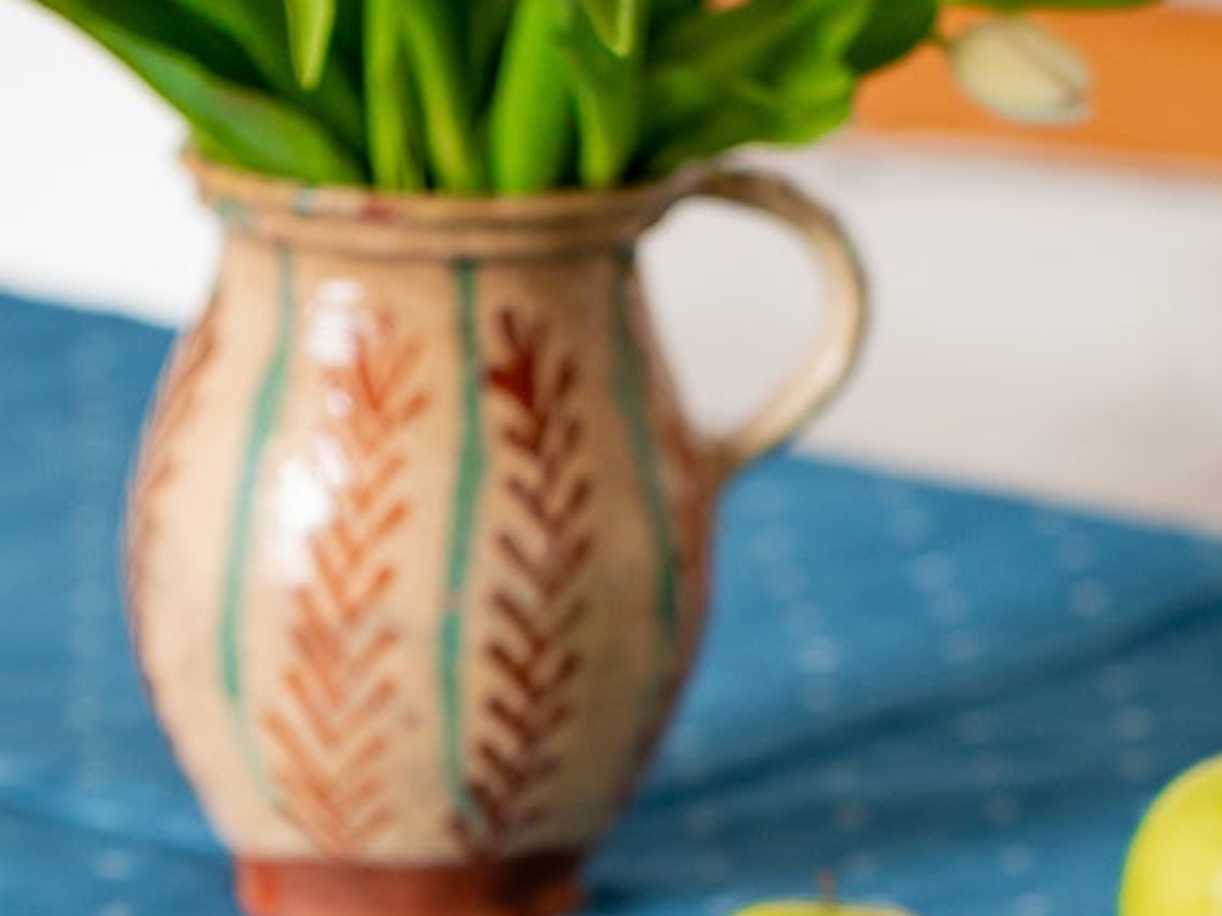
Depth check: which is nearer the camera, the white cushion or the terracotta base of pitcher at (x=406, y=899)?
Answer:
the terracotta base of pitcher
How far do you reckon the white cushion at (x=1072, y=324) is from the ceramic pitcher at (x=432, y=539)?
Answer:
3.2 ft
what depth is the ceramic pitcher at (x=432, y=539) at
Answer:
4.9 ft
